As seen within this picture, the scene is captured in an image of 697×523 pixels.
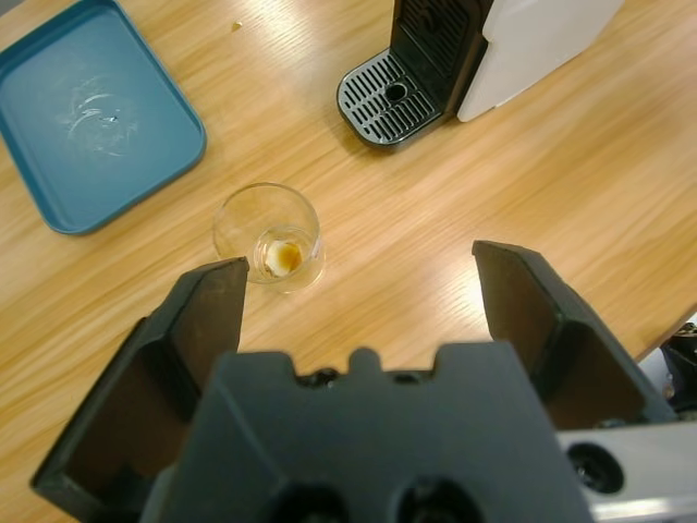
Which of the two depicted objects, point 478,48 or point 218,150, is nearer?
point 478,48

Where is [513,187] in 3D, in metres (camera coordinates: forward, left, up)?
(0.310, -0.151, 0.091)

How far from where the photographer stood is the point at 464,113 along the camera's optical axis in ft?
0.975

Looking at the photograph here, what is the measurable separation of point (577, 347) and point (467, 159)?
0.278 meters

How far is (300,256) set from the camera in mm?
296

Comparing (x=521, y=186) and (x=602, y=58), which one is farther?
(x=602, y=58)

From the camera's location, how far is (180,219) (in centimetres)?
30.2

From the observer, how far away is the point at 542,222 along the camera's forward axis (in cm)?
30.5

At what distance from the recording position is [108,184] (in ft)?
1.001

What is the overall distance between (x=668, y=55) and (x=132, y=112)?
566 millimetres

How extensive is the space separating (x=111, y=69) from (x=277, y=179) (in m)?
0.211

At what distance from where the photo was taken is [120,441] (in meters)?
0.063

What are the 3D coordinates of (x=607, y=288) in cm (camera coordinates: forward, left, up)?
(29.6, -23.1, -0.5)

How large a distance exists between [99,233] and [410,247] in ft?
0.950

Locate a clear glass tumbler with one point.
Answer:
(269, 233)

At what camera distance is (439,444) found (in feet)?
0.143

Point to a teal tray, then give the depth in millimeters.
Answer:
[93, 114], 315 millimeters

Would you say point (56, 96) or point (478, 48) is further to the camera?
point (56, 96)

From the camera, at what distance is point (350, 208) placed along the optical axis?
1.002ft
